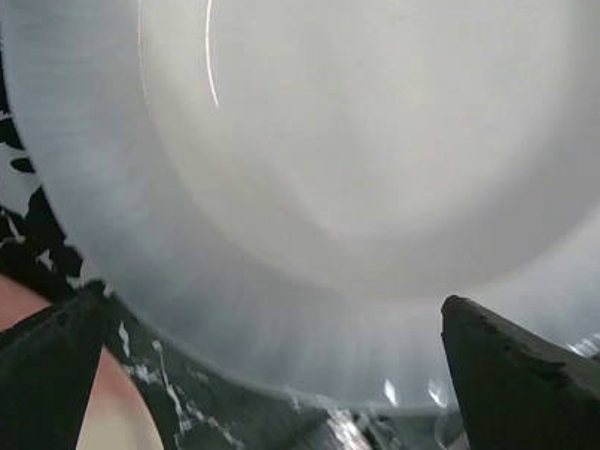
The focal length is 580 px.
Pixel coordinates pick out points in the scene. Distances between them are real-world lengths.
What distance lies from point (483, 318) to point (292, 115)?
84mm

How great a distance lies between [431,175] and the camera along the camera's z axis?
0.190 m

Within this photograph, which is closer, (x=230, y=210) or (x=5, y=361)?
(x=5, y=361)

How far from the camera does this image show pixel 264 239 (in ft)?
0.579

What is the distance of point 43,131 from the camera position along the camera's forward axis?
0.439 ft

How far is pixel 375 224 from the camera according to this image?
0.192 metres

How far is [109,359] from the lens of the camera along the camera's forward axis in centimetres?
17.4

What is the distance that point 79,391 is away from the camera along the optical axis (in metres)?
0.129

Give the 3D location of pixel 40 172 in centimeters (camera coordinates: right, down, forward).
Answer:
(-6.1, -1.2, 13.4)

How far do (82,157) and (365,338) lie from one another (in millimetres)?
99

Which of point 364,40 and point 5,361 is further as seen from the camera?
point 364,40

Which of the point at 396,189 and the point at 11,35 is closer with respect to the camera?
the point at 11,35

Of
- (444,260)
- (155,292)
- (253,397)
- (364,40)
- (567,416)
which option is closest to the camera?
(567,416)

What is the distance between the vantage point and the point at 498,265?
0.654 ft

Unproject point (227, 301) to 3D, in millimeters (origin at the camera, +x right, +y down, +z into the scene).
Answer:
(-21, 22, 164)

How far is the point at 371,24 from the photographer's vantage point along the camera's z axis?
17.3cm

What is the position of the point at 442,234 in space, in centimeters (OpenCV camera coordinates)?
(4.8, 0.3, 19.8)

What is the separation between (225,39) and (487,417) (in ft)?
0.393

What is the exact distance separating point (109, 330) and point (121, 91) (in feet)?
0.263

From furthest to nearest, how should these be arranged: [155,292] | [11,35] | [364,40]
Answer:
[364,40] → [155,292] → [11,35]

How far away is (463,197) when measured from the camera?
0.194m

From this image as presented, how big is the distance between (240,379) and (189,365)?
47 millimetres

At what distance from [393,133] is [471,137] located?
0.026 metres
